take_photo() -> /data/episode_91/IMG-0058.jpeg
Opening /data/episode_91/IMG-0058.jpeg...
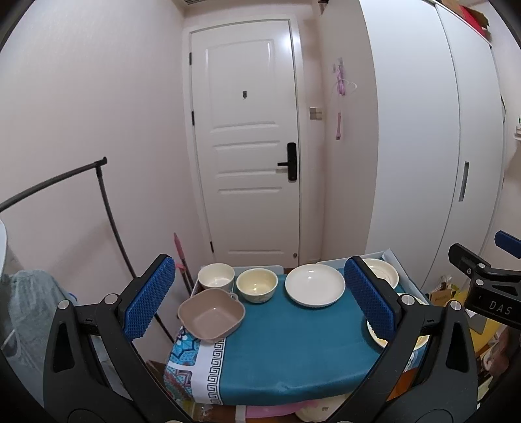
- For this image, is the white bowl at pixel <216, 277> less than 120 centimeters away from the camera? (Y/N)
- Y
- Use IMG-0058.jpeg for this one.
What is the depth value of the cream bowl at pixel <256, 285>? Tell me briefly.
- 48.7 centimeters, roughly.
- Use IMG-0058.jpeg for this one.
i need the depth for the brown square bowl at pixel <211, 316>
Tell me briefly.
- 40.9 centimeters from the camera.
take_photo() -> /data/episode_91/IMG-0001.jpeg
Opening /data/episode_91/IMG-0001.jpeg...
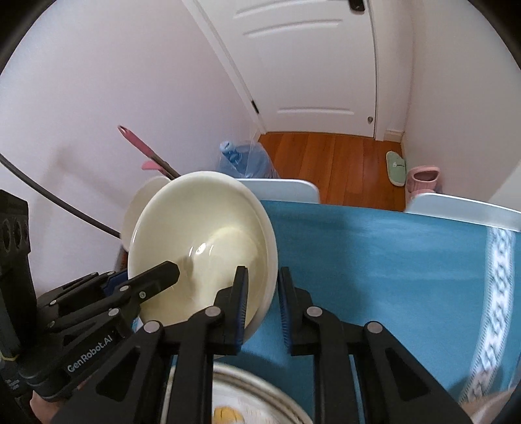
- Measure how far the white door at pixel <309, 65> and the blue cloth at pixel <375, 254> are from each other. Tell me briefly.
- 90.9 centimeters or so.
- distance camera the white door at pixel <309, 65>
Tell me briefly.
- Depth: 67.2 centimeters.
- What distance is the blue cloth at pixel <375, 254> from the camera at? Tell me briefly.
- 15.2 centimeters, roughly.
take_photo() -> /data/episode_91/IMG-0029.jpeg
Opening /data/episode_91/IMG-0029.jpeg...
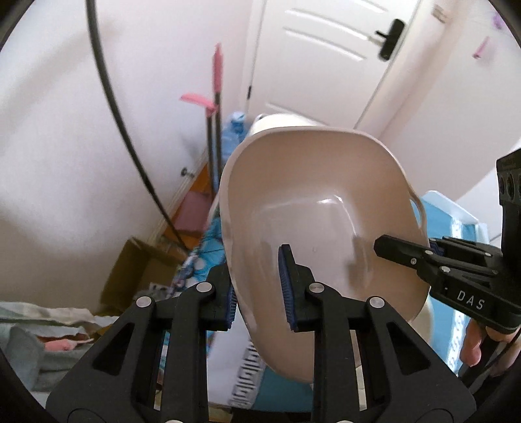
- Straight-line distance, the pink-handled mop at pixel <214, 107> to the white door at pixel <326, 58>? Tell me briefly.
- Roughly 75.3 centimeters in a straight line.
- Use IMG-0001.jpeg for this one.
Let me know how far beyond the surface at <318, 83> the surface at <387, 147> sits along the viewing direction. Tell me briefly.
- Approximately 12.1 centimeters.
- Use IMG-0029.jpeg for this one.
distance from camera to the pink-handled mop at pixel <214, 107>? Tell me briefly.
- Depth: 41.6 centimeters.
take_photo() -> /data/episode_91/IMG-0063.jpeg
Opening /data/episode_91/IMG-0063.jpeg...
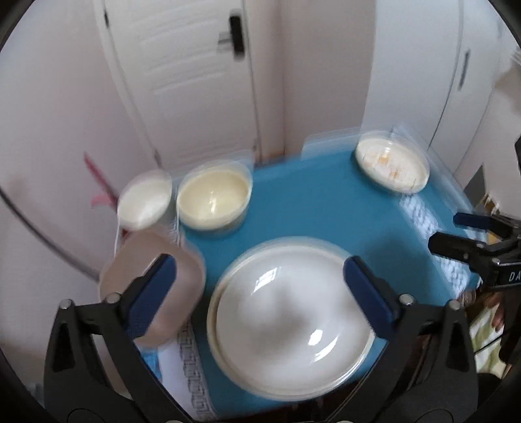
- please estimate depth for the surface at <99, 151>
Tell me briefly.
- Looks like 58.2 centimeters.
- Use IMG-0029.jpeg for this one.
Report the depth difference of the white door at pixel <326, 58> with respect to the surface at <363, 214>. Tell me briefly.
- Close to 56.8 centimeters.
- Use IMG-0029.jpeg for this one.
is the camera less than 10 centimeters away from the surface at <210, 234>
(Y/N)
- N
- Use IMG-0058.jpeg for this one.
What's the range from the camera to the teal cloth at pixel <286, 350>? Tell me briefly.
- About 32.1 centimeters from the camera.
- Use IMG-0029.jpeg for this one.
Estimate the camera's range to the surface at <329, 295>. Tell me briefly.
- Estimated at 7.2 centimeters.
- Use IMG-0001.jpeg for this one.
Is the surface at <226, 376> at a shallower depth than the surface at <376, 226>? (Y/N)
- Y
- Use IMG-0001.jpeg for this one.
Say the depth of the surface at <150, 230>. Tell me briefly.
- I'd say 12.6 centimeters.
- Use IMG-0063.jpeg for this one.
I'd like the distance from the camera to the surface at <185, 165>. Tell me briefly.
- The camera is 123.5 centimeters from the surface at <185, 165>.
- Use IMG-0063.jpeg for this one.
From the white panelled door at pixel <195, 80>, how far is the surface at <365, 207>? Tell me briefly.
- ~100.4 centimeters
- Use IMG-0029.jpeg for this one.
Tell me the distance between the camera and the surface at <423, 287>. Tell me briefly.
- Roughly 11.1 centimeters from the viewpoint.
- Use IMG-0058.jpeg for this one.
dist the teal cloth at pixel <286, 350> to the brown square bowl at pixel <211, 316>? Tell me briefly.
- 19.5 centimeters or so.
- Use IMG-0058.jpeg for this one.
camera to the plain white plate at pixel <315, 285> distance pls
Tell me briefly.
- Around 48.7 centimeters.
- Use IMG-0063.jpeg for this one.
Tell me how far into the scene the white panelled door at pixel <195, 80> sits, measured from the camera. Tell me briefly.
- Looks like 82.3 centimeters.
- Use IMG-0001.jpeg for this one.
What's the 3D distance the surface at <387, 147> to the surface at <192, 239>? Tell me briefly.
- Straight line: 113.4 centimeters.
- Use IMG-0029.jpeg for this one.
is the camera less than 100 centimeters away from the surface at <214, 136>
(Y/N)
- Y
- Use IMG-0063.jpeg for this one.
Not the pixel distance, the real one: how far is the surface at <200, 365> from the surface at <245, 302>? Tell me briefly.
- I'd say 10.3 centimeters.
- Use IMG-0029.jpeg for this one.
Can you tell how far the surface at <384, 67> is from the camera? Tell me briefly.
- I'd say 64.0 centimeters.
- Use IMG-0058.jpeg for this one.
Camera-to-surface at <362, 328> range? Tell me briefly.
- 34.1 centimeters from the camera.
